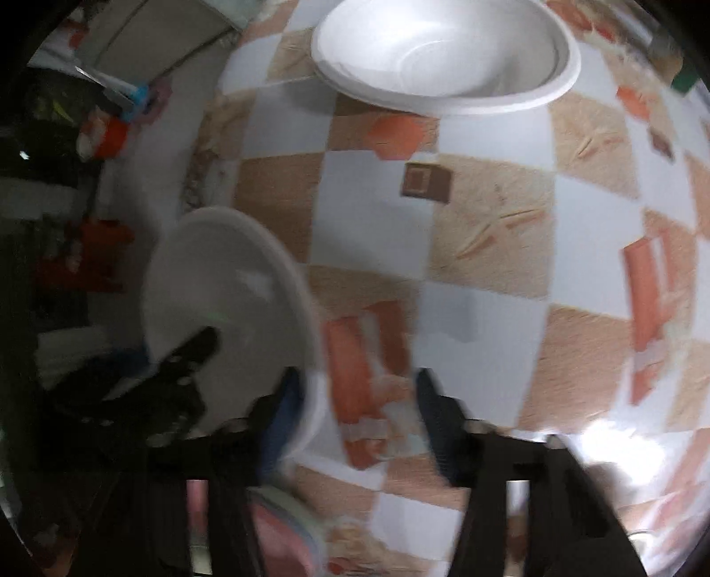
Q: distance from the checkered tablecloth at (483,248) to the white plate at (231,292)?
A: 16.6cm
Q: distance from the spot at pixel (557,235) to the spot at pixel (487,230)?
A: 4.4cm
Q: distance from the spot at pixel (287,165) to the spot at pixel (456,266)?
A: 13.2cm
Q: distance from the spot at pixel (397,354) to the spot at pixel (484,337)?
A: 5.1cm
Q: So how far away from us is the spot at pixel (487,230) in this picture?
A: 13.5cm
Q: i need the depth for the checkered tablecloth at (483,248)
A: 13.7cm
